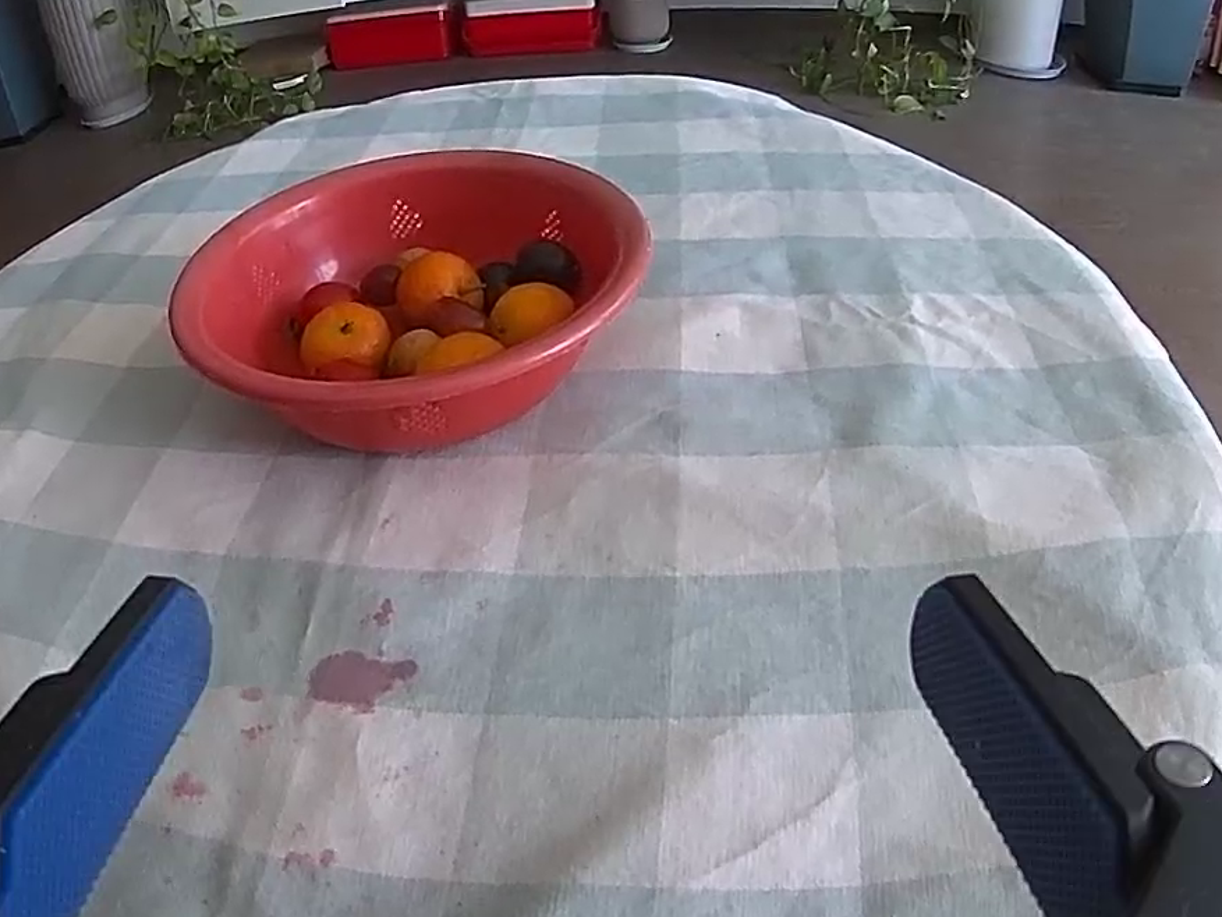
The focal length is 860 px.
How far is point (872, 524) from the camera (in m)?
0.274
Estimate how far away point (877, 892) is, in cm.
17.4
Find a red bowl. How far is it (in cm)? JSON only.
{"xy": [481, 205], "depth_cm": 41.7}
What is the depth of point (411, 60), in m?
2.242
